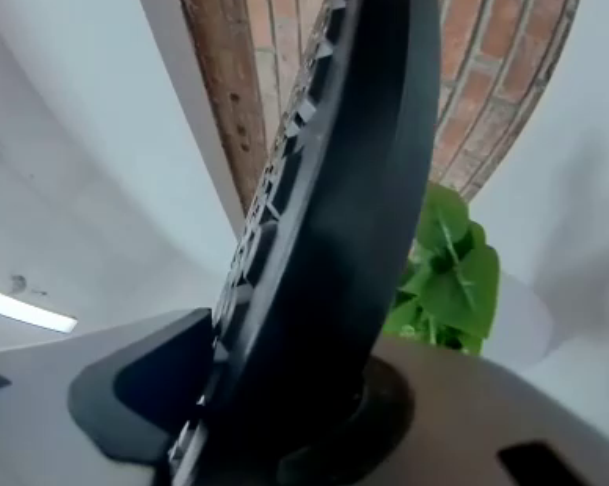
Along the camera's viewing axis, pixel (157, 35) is 29.7 cm out.
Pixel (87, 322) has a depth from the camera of 236.6 cm.
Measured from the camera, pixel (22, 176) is 94.5 cm away.
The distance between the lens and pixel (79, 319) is 220.4 cm.
